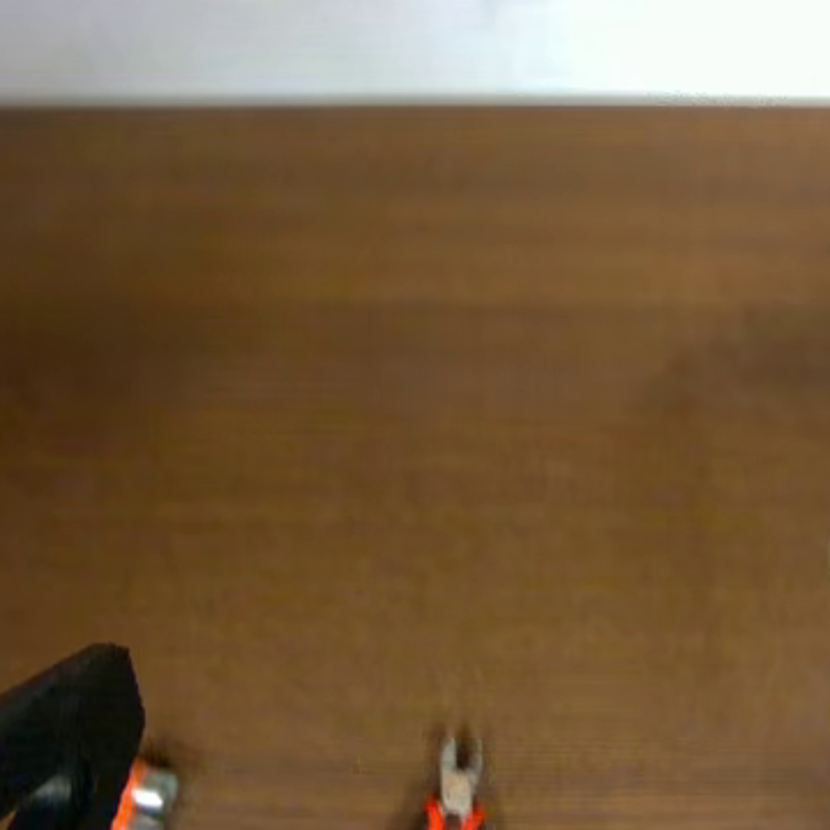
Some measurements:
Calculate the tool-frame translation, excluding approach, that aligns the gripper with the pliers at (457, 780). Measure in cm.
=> 1.5 cm to the left / 19.5 cm down
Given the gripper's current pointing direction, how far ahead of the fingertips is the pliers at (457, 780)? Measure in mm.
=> About 137 mm
